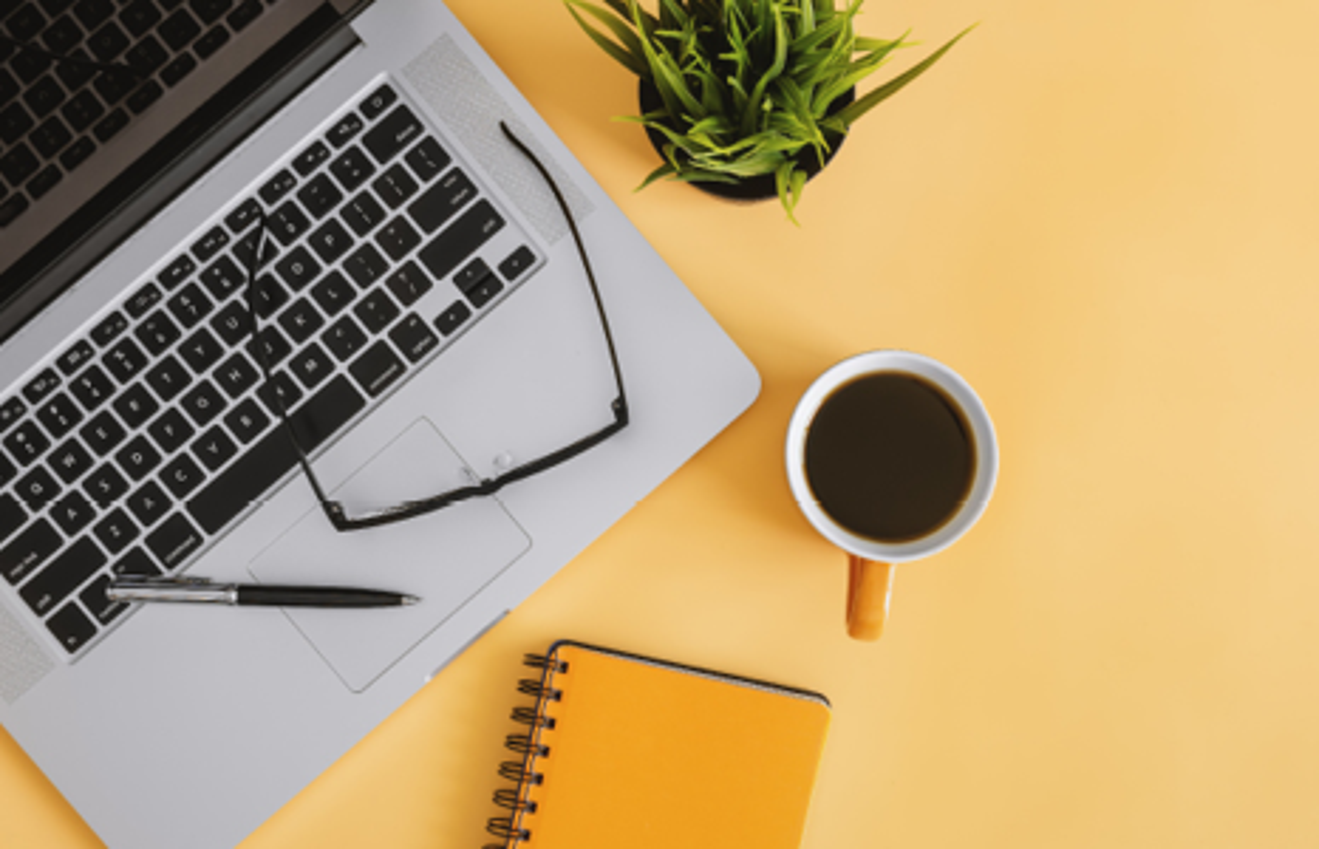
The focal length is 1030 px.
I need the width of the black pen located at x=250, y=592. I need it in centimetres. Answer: 1.0 cm
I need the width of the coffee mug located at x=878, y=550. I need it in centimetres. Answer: 8.5 cm
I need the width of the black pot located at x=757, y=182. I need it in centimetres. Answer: 7.9 cm
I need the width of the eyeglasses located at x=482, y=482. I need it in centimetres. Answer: 14.7 cm
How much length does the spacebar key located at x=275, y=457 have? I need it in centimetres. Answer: 9.0 cm
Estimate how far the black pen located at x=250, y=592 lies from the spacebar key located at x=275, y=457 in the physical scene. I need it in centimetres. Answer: 5.9 cm
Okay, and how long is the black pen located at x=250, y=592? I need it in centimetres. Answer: 13.3 cm
